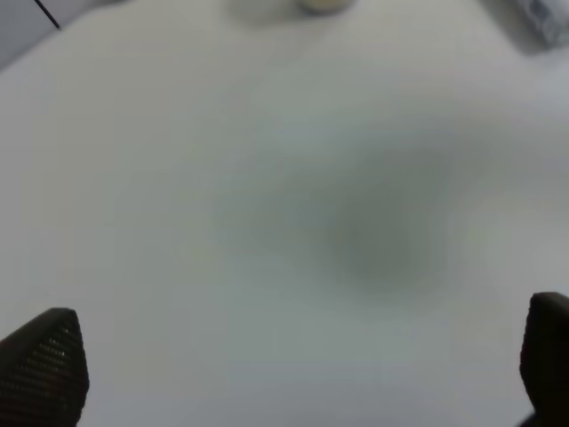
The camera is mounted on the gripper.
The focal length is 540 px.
Depth of the spot at x=455, y=13 from the viewer? Tell me briefly. -> 0.533 metres.
Let me check the distance from the spot at x=489, y=237 to the spot at x=348, y=393. Tell me briefly. -> Somewhere around 0.171 metres.
I need to know which is nearer the camera, the spot at x=182, y=194 or the spot at x=34, y=360. Tell me briefly. -> That would be the spot at x=34, y=360.
Is the spot at x=489, y=237 more distant from the camera than 0.7 metres? Yes or no? -> No
What's the camera's distance to the spot at x=348, y=393? Tell me briefly. -> That's 0.418 metres.
Straight-line distance, the spot at x=182, y=194 to the spot at x=16, y=229? Tell me briefly. -> Estimated: 0.156 metres.
Give the depth of the spot at x=97, y=68 relative to the camera. Tell me briefly. -> Approximately 0.560 metres.
